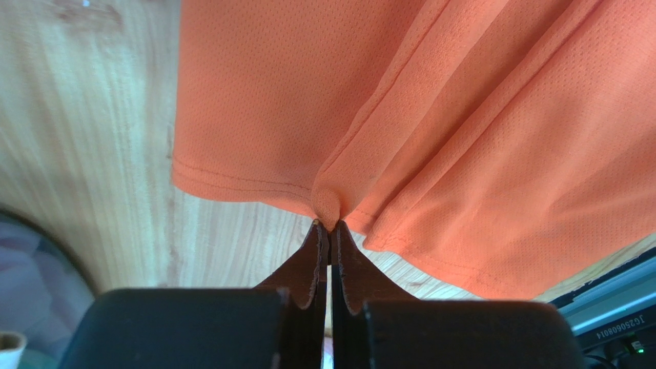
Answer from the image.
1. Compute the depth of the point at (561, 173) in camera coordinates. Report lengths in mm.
The point at (561, 173) sits 144 millimetres from the camera.
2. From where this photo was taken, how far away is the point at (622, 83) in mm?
In this image, the depth of the point at (622, 83) is roughly 117 millimetres.
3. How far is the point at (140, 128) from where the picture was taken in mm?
The estimated depth of the point at (140, 128) from the camera is 155 millimetres.
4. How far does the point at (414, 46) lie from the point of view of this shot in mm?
The distance from the camera to the point at (414, 46) comes out to 116 millimetres.
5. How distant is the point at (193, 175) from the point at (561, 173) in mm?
The point at (561, 173) and the point at (193, 175) sit about 169 millimetres from each other.
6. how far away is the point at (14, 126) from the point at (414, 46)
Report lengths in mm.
The segment joining the point at (414, 46) and the point at (14, 126) has a length of 193 millimetres.
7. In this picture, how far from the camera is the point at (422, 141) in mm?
The point at (422, 141) appears at a camera distance of 145 millimetres.
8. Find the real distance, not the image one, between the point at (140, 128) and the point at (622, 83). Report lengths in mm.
Measured in 3D, the distance from the point at (140, 128) to the point at (622, 83) is 197 millimetres.
